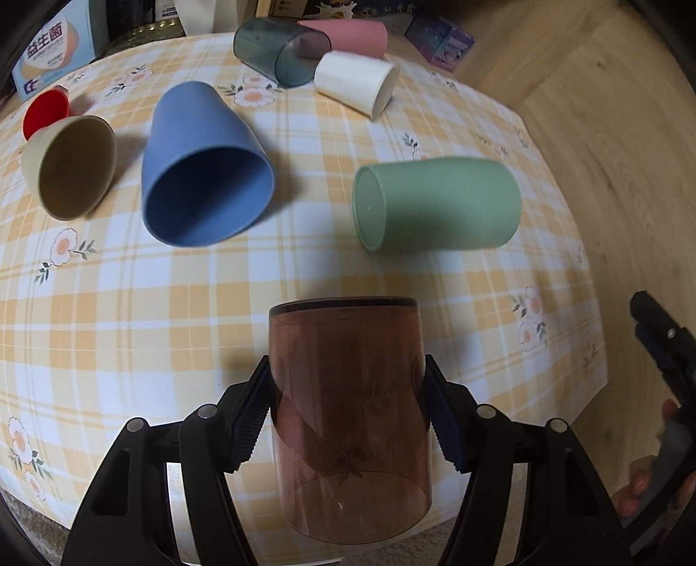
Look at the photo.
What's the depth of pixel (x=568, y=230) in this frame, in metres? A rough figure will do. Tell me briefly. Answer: Looks like 0.32 metres.
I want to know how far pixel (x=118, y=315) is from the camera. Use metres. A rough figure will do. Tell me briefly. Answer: Close to 0.12 metres.
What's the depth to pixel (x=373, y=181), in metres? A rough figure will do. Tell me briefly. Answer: It's 0.14 metres away.
